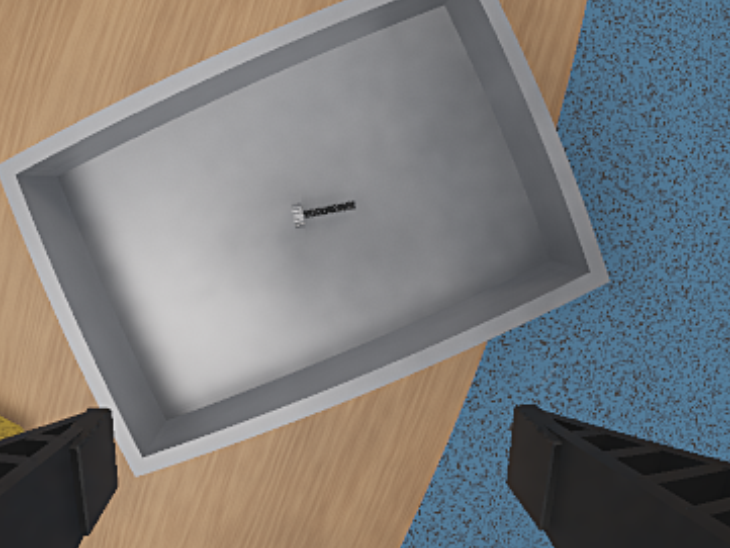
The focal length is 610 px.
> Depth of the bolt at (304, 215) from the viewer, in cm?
24.0 cm.
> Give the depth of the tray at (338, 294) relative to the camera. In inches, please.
9.9 in.
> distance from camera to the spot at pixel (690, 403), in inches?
11.0 in.
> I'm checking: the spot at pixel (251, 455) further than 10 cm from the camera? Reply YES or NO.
YES.
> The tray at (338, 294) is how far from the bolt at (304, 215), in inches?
1.4 in.
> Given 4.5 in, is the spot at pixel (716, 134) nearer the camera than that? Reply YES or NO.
NO.
